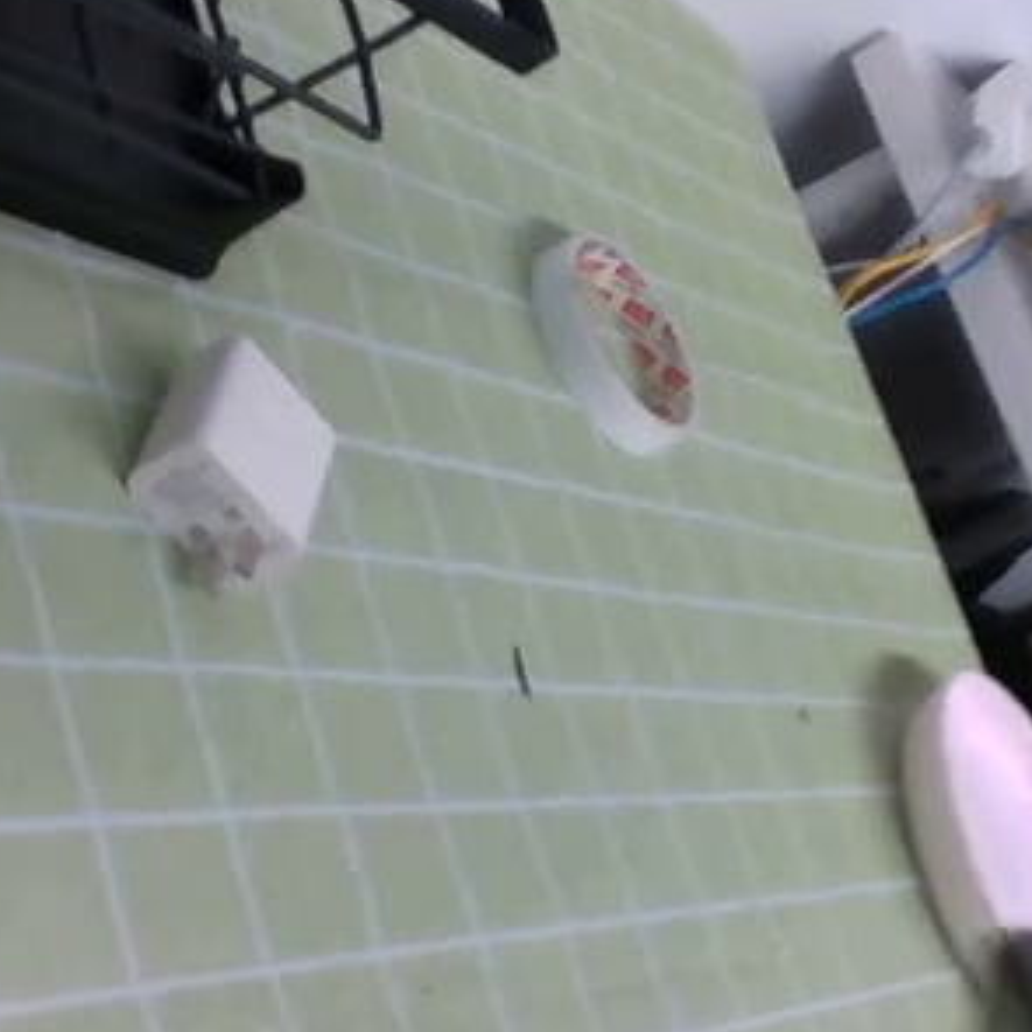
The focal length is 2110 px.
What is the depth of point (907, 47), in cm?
119.1
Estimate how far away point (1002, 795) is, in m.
0.89
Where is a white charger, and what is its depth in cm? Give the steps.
Location: (232, 463)
Opposite edges: (166, 399), (307, 540)
Apparent span = √((307 - 166)² + (540 - 399)²) = 199 px
Physical span ≈ 5.3 cm
Depth = focal length · physical span / apparent span = 2110 · 5.3 / 199 = 56.2 cm
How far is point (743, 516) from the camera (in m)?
0.87
